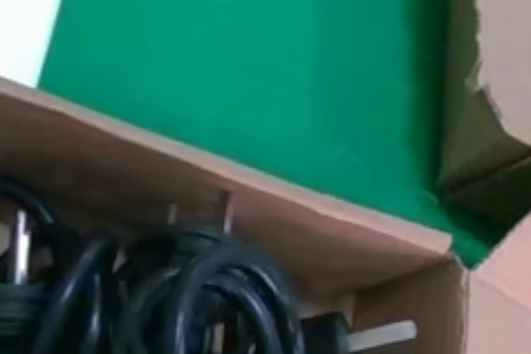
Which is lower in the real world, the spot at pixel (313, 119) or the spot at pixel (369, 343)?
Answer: the spot at pixel (313, 119)
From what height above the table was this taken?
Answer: around 26.1 centimetres
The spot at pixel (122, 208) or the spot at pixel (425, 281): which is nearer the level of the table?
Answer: the spot at pixel (122, 208)
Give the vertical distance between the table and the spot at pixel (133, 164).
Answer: around 4.6 centimetres
